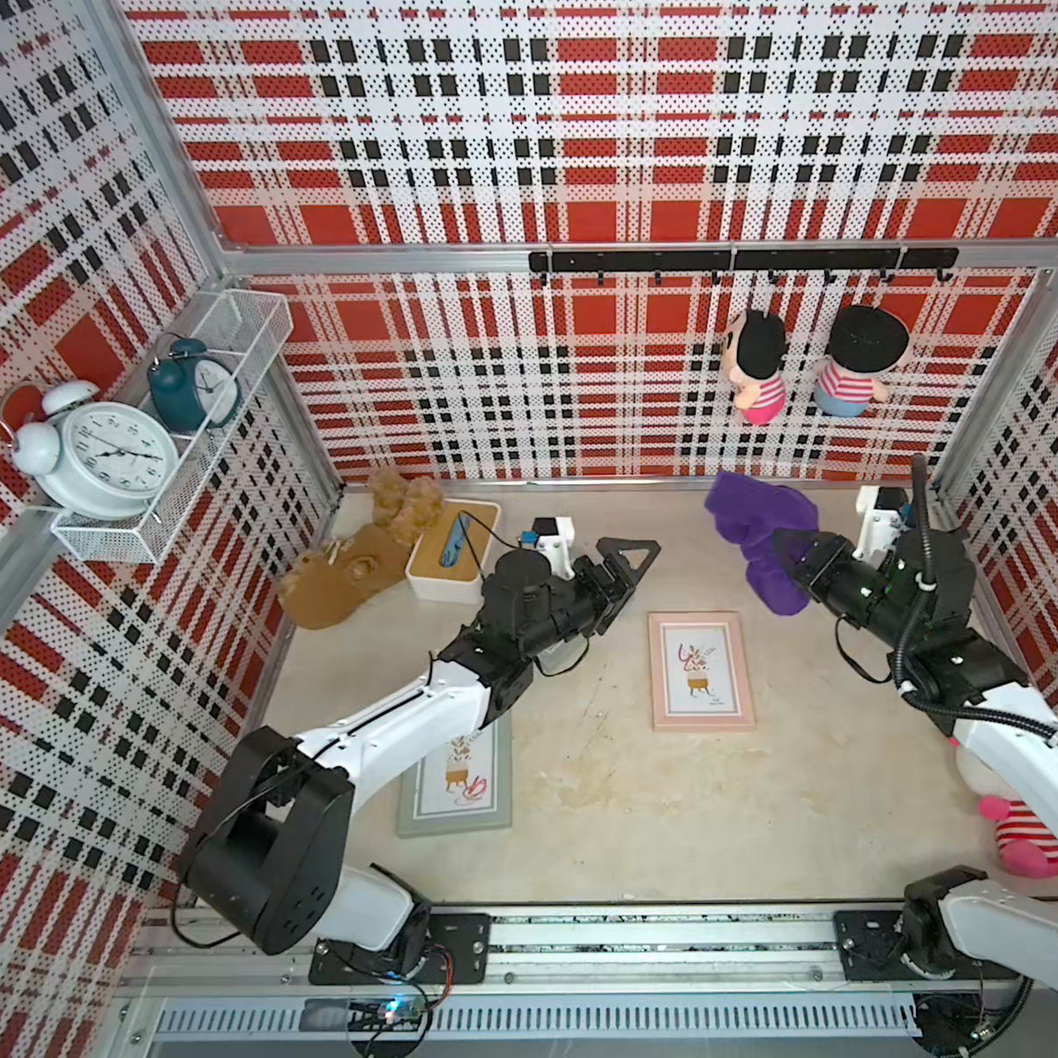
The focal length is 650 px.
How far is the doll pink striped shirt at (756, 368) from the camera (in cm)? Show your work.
True size: about 17.5 cm
Edges: (753, 310), (758, 426)
Apparent size = sqrt((758 - 753)^2 + (426 - 310)^2) = 116 px
Distance = focal length * true size / apparent size = 650 * 17.5 / 116 = 98.1 cm
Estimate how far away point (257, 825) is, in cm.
47.0
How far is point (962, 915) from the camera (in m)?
0.616
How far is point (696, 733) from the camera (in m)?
0.927
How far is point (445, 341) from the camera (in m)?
1.046
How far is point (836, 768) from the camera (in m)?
0.894
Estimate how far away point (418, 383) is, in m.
1.112
